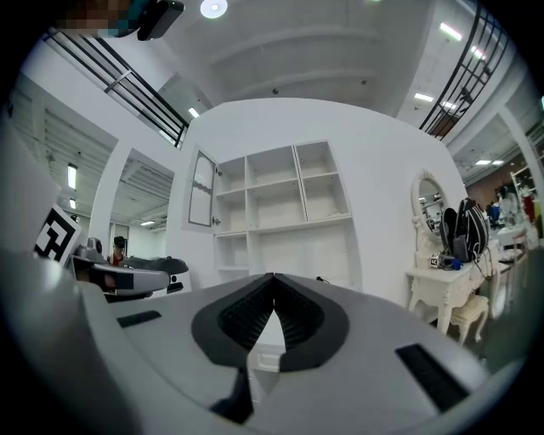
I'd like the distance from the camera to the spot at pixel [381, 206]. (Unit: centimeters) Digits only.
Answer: 94.0
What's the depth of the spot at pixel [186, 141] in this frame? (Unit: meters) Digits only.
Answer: 1.996
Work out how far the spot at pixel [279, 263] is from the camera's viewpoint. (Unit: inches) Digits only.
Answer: 42.3
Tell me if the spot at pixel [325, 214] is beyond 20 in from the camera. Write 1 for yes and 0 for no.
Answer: 1
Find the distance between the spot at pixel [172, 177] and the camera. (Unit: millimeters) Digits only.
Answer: 1962
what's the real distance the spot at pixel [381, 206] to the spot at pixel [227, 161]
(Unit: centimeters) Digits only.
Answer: 147.1
